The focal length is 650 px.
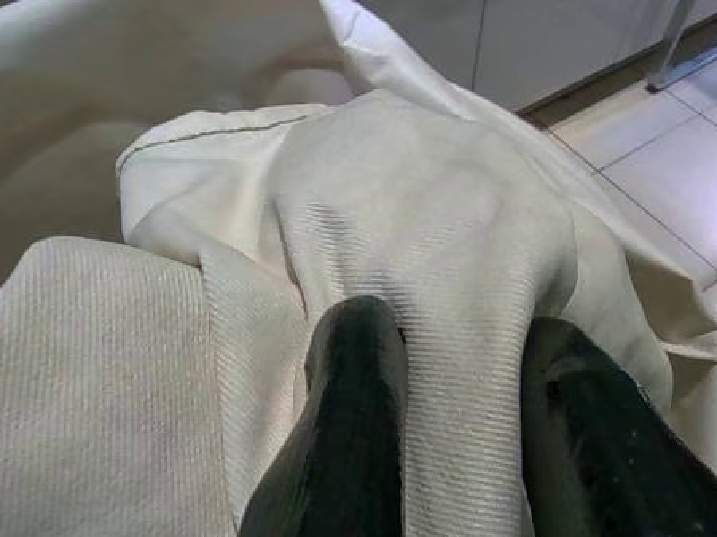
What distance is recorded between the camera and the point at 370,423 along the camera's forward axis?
0.069m

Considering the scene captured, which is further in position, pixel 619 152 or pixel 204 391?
pixel 619 152

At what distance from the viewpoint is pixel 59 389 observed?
10.1cm

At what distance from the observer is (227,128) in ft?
0.702

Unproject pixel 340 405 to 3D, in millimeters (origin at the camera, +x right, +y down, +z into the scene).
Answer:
(-2, 15, 71)

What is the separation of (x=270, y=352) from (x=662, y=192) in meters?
1.029

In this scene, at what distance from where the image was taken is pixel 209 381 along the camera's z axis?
0.113m

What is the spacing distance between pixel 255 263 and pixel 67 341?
4.0cm

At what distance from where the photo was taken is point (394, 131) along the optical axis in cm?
14.8

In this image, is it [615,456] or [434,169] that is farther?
[434,169]

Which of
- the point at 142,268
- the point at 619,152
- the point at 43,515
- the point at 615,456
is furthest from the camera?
the point at 619,152

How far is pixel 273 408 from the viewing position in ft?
0.362

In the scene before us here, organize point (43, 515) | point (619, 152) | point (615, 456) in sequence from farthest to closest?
1. point (619, 152)
2. point (43, 515)
3. point (615, 456)

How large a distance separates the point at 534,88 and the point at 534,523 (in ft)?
3.297

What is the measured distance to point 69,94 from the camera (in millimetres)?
279

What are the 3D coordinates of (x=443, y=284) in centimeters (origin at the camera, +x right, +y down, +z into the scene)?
(1.3, 0.2, 10.1)

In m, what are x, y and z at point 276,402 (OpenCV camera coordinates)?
(-0.014, 0.023, 0.112)

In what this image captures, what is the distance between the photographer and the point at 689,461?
0.062 meters

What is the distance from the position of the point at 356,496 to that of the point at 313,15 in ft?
0.760

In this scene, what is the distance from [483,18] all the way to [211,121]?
0.712 metres

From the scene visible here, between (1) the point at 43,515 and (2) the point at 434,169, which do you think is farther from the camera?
(2) the point at 434,169

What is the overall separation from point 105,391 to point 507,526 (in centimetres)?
6.5

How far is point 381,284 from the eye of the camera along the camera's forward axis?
0.108 m
